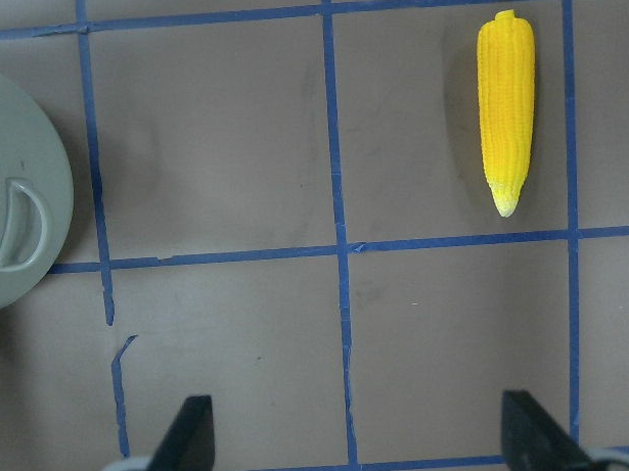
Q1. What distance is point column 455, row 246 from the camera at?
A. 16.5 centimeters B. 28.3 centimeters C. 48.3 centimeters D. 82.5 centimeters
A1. C. 48.3 centimeters

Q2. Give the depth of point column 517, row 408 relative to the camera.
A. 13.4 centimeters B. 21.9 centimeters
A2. A. 13.4 centimeters

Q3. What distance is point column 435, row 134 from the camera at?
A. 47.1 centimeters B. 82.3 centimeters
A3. A. 47.1 centimeters

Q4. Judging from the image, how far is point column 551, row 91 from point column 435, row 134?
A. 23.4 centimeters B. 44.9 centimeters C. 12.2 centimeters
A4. C. 12.2 centimeters

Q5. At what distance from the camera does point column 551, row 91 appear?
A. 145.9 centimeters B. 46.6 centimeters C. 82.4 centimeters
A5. B. 46.6 centimeters

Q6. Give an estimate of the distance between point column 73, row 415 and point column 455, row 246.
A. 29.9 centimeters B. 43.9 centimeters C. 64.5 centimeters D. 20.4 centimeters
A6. B. 43.9 centimeters

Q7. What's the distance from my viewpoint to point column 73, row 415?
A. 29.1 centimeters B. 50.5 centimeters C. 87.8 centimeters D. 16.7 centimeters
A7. B. 50.5 centimeters

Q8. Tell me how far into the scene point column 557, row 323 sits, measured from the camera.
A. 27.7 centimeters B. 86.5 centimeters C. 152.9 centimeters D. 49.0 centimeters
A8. D. 49.0 centimeters

